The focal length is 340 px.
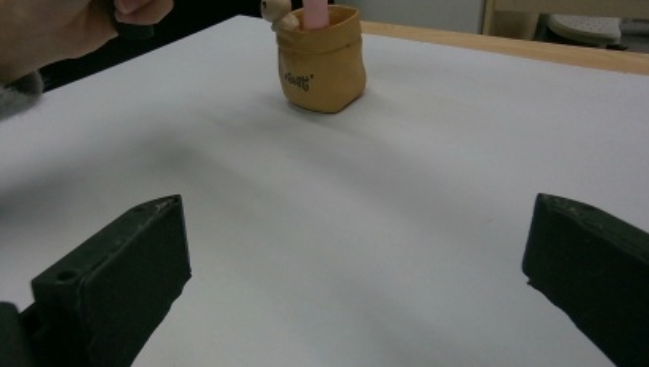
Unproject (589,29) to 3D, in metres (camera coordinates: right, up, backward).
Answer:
(1.151, 0.670, -1.488)

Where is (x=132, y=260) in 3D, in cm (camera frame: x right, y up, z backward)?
(-3.8, -1.5, -6.7)

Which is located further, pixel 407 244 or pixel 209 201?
pixel 209 201

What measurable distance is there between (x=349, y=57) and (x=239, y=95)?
147mm

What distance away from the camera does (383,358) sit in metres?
0.15

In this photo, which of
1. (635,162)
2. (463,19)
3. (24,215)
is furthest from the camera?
(463,19)

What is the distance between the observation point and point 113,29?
0.29 meters

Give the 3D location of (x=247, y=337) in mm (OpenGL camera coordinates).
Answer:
(-38, -76, -169)

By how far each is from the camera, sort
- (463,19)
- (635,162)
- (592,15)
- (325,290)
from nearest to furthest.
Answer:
1. (325,290)
2. (635,162)
3. (592,15)
4. (463,19)

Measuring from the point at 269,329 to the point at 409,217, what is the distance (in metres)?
0.10

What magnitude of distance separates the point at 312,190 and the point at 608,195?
0.18 meters

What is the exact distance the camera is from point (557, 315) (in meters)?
0.15

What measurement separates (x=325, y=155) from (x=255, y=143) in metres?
0.07

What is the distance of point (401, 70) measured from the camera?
0.37 meters

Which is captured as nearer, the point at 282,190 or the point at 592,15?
the point at 282,190

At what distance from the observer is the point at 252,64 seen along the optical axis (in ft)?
1.50

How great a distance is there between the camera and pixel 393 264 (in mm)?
187

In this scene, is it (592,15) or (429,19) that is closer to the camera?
(592,15)

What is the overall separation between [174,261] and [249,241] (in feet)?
0.45

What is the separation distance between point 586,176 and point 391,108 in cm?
15.7

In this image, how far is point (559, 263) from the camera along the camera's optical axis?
7.8 cm

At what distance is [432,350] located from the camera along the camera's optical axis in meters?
0.15

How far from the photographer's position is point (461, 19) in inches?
53.00
